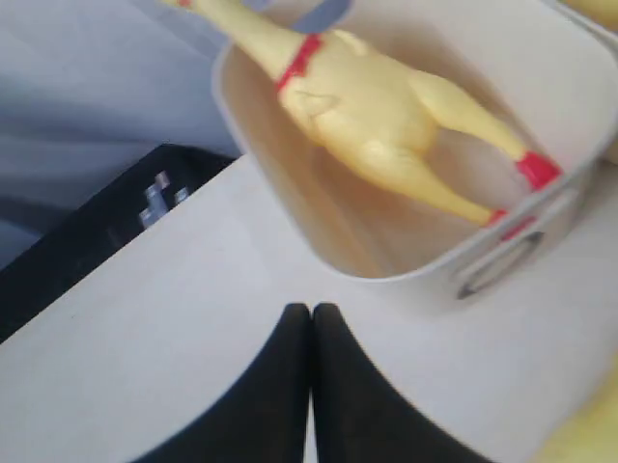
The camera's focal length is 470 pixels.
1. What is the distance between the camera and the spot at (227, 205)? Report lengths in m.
approximately 0.493 meters
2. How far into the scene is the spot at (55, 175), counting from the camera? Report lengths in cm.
approximately 75.0 centimeters
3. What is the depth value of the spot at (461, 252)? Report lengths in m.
approximately 0.246 meters
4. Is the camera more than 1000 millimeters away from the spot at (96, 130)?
no
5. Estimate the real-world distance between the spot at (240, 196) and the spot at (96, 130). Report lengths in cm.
approximately 28.8 centimeters
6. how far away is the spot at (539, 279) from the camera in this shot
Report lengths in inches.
approximately 13.5 inches
